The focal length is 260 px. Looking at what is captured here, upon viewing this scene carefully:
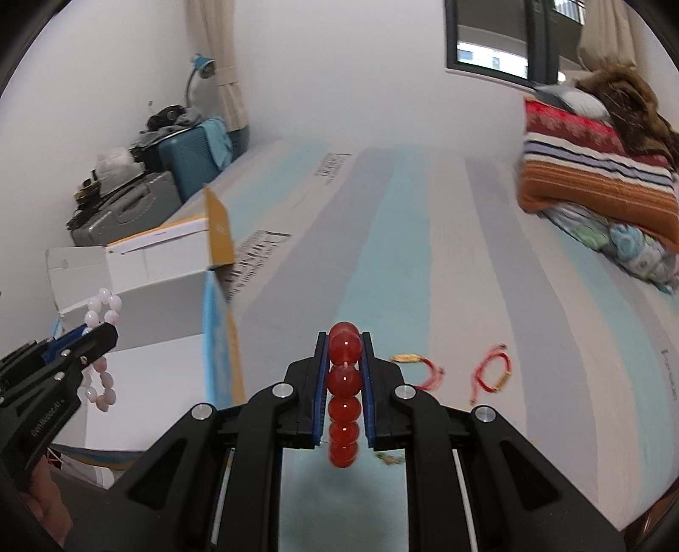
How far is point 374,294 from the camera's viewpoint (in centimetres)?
45.0

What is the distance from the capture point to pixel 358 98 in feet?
3.12

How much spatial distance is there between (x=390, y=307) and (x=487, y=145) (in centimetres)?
98.5

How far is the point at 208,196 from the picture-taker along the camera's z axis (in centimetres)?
33.1

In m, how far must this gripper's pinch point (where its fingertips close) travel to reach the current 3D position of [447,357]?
0.27

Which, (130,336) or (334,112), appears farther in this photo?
(334,112)

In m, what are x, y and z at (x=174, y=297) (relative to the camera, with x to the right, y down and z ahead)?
(-0.247, 0.029, 0.318)

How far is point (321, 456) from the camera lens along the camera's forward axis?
0.25 meters

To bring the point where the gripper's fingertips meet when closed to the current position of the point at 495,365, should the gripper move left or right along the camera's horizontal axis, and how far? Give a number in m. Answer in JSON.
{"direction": "right", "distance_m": 0.216}

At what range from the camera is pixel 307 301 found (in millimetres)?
438

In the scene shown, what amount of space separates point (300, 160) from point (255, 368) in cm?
87.7

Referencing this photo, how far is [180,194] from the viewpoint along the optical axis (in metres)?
0.88

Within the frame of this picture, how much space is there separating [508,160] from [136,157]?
158.5cm

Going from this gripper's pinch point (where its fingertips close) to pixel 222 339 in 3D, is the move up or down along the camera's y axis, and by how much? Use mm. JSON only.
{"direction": "down", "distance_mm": 40}

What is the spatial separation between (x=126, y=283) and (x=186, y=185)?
1.928 ft

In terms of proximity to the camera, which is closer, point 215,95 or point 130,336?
point 130,336

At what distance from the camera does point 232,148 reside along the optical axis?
112.1cm

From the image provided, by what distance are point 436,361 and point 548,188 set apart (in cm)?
69.3

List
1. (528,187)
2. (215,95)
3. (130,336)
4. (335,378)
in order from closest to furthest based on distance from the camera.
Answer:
(335,378)
(130,336)
(528,187)
(215,95)

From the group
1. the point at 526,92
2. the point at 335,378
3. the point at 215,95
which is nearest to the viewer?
the point at 335,378

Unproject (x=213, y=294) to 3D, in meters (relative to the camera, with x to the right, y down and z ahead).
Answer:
(-0.168, 0.023, 0.301)

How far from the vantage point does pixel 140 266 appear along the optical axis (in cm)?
46.5

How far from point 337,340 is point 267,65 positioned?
4.370 ft

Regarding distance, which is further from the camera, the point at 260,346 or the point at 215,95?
the point at 215,95

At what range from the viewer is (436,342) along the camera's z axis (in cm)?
36.3

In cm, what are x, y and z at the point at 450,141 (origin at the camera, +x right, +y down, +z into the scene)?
(45.8, -59.4, 97.6)

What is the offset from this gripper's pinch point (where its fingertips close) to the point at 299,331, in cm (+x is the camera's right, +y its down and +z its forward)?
(-7.1, 4.7, 25.9)
